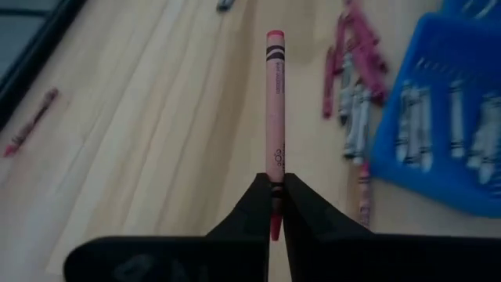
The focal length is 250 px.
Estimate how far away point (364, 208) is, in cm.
21.1
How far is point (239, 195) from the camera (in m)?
0.230
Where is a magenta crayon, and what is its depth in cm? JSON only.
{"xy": [18, 140], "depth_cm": 28.0}
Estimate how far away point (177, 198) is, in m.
0.236
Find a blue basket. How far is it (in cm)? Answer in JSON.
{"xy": [458, 43], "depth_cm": 22.7}
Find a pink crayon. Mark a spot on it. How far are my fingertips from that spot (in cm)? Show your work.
Where the fingertips would meet: pixel (275, 187), depth ~ 11.0 cm
Pink crayon: pixel (275, 48), depth ~ 10.8 cm
Ahead = object depth - fingertip depth = 10.8 - 11.0 = -0.2 cm
Right of the fingertips ~ 0.0 cm
Down from the fingertips ~ -6.0 cm
Total distance = sqrt(ahead**2 + right**2 + down**2) = sqrt((-0.2)**2 + 0.0**2 + (-6.0)**2) = 6.0 cm
